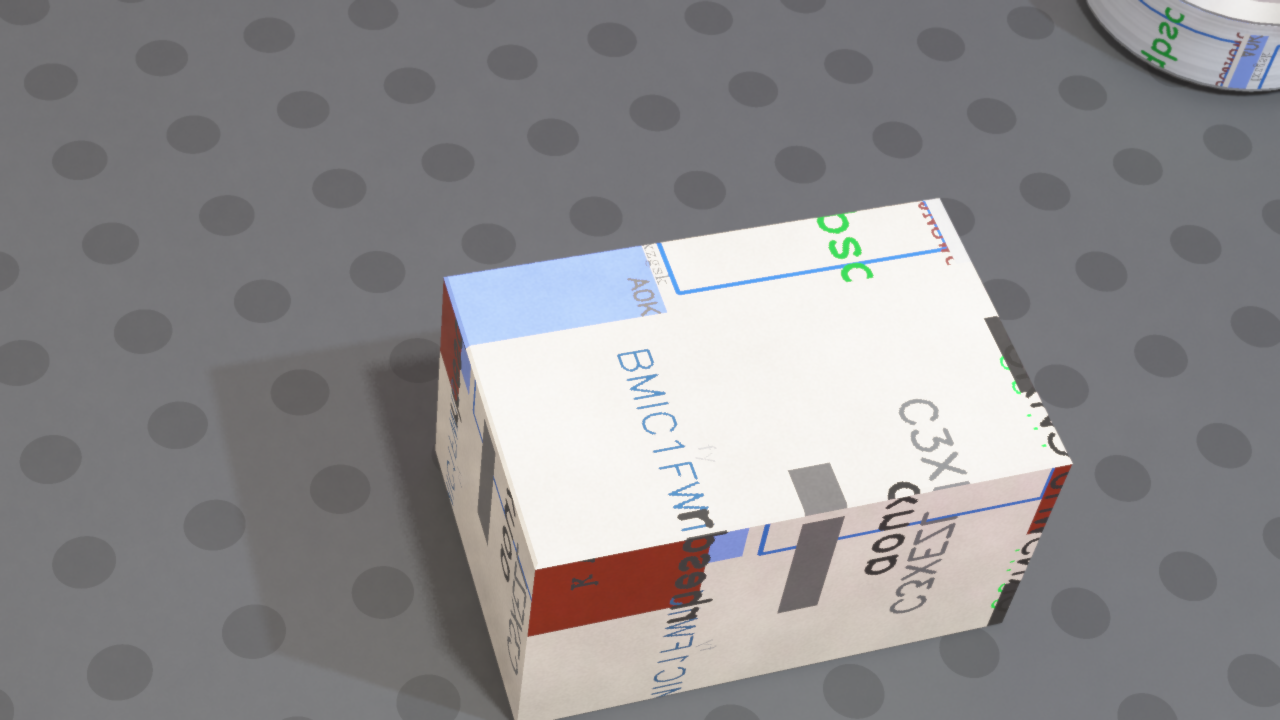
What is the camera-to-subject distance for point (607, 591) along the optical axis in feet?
1.487

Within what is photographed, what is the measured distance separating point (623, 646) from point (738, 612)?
0.026 meters

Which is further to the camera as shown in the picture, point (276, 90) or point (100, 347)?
point (276, 90)

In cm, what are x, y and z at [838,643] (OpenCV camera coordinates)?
(4.6, 6.6, 50.3)

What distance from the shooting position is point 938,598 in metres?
0.500

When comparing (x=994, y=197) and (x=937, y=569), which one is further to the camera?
(x=994, y=197)

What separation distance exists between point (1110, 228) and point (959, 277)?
124 mm

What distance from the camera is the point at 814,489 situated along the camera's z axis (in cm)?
45.6

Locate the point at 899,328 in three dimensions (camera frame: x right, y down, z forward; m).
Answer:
(0.058, -0.007, 0.486)

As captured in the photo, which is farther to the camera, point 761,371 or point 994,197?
point 994,197

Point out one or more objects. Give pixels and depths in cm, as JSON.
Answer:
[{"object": "box", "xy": [737, 455], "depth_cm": 46.0}]

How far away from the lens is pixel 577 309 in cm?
48.0

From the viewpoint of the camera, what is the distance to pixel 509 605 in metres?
0.472

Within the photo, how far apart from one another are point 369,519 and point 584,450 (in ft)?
0.281

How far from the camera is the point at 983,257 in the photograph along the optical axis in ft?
1.948

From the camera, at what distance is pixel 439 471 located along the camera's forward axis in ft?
1.744

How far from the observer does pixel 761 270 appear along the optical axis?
49.3 centimetres

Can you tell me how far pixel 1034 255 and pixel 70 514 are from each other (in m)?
0.265
